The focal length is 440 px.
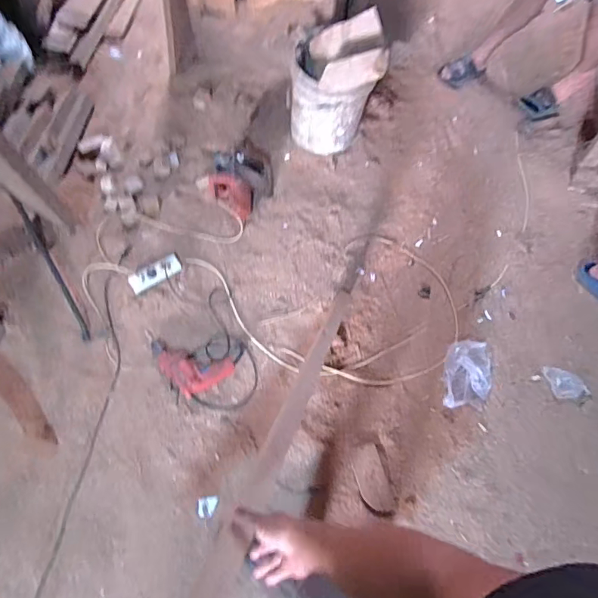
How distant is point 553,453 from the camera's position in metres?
1.388

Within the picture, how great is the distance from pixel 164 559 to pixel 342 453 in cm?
61.4

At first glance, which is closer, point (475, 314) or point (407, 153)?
point (475, 314)

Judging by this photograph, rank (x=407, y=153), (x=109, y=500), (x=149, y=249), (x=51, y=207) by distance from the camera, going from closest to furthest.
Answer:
(x=109, y=500) → (x=51, y=207) → (x=149, y=249) → (x=407, y=153)

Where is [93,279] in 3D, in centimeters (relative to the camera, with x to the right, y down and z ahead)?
(-71.7, -6.7, 146.5)

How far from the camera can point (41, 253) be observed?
1.353 metres

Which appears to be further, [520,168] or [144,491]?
[520,168]

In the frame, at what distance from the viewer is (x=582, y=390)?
151.0cm

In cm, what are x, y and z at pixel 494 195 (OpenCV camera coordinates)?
(78.1, -41.2, 187.7)

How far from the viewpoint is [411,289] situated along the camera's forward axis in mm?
1653

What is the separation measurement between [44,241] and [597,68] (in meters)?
2.247

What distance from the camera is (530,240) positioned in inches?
70.60

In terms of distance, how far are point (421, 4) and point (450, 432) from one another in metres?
1.968

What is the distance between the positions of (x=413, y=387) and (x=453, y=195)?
83.2 cm

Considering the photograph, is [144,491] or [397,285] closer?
[144,491]

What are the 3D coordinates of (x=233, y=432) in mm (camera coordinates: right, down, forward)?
(-215, 435, 1375)

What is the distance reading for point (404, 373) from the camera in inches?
58.95

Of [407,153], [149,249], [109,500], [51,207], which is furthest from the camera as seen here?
[407,153]

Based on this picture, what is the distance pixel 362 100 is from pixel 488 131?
710 millimetres

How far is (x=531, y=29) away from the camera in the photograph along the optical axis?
85.46 inches

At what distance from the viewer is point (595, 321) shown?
1.636m

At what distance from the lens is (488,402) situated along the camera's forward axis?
4.816 feet

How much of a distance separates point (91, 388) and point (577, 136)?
223.9 centimetres
